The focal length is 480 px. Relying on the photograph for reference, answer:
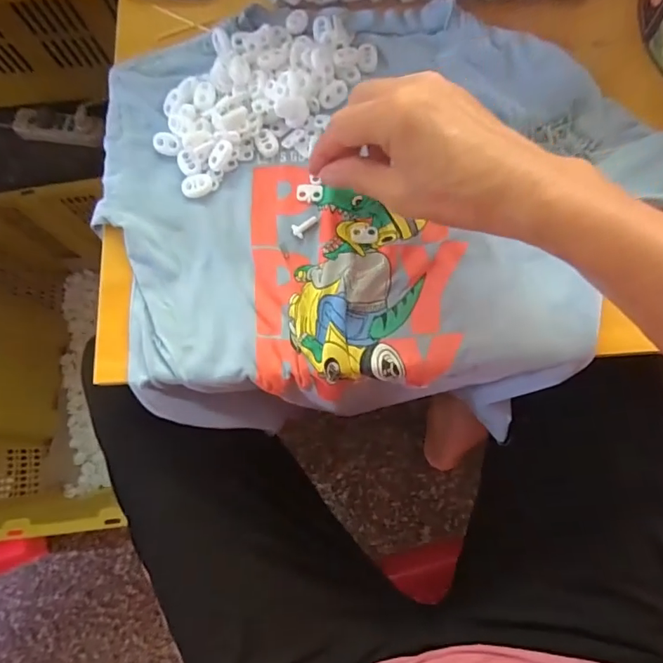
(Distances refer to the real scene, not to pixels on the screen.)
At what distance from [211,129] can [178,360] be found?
168 mm

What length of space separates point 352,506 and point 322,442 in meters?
0.115

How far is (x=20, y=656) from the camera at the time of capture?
2.589ft

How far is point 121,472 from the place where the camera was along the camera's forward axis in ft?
1.221

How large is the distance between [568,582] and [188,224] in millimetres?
402

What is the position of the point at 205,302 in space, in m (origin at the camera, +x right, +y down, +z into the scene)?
(-0.086, -0.020, 0.328)

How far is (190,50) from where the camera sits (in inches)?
14.59

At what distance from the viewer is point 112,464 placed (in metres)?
0.371

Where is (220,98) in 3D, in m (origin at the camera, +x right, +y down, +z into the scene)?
(-0.081, -0.170, 0.352)

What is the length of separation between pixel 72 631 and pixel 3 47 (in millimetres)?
1004

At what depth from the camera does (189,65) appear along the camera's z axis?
36.7cm

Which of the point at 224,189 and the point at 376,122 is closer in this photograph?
the point at 376,122

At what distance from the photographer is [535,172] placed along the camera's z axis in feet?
0.766

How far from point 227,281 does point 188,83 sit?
0.499 feet

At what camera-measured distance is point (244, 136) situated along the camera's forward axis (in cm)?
34.9

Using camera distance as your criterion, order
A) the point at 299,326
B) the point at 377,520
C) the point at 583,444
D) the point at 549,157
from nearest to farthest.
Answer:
the point at 549,157 < the point at 299,326 < the point at 583,444 < the point at 377,520

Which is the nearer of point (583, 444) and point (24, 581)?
point (583, 444)

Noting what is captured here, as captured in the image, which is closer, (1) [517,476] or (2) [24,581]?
(1) [517,476]

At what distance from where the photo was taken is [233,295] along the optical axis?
1.078ft

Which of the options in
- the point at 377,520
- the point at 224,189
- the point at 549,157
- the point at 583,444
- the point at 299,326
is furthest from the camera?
the point at 377,520

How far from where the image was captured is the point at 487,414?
0.417 metres

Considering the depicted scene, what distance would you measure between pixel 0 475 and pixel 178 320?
588mm

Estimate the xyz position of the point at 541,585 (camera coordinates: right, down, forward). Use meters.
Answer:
(0.171, 0.207, 0.393)
